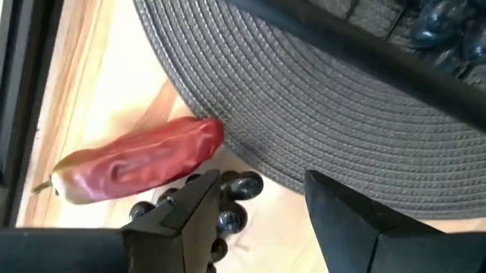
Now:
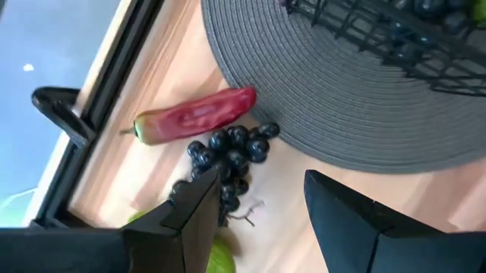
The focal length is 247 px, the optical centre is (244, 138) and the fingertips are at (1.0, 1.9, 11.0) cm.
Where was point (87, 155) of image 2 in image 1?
[9, 219]
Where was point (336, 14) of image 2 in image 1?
out of view
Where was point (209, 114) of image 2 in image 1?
[157, 163]
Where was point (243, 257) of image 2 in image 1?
out of view
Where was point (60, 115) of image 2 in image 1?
out of view
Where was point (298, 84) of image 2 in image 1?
[291, 97]
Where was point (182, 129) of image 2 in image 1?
[120, 185]
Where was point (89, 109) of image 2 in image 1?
out of view
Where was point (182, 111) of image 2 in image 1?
[117, 159]
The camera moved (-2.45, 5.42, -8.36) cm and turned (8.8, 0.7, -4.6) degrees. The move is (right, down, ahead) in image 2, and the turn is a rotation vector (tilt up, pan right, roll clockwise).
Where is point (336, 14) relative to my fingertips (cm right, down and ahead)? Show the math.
In image 1: out of view, so can't triangulate
Depth ≈ 22.9 cm
Right of the camera = (x − centre x) × depth / focal length = (336 − 244) × 22.9 / 247 = 8.5 cm
Down from the camera = (y − centre y) × depth / focal length = (14 − 138) × 22.9 / 247 = -11.5 cm
Offset = (right, down, depth) − fingertips = (8.5, -11.5, 22.9) − (1.0, 1.9, 11.0) = (7.5, -13.4, 11.9) cm
Between the fingers? no
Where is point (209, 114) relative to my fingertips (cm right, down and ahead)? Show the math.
In image 1: (157, 163)
Lens distortion: small
With the camera's turn undone = (157, 163) rotated by (-8.8, -0.7, 4.6) degrees = (148, 195)
Parallax in y = 195 − 114 = 81 px
Pixels from centre = 195 − 138 = 57 px
Depth = (focal length × move down − pixels from centre × move ahead) / parallax = (247 × 5.42 − 57 × (-8.36)) / 81 = (1338.74 − (-476.52)) / 81 = 1815.26 / 81 = 22.4 cm
Right of the camera = (x − centre x) × depth / focal length = (209 − 244) × 22.4 / 247 = -3.2 cm
Down from the camera = (y − centre y) × depth / focal length = (114 − 138) × 22.4 / 247 = -2.2 cm
Offset = (right, down, depth) − fingertips = (-3.2, -2.2, 22.4) − (1.0, 1.9, 11.0) = (-4.2, -4.1, 11.4) cm
Between the fingers? no
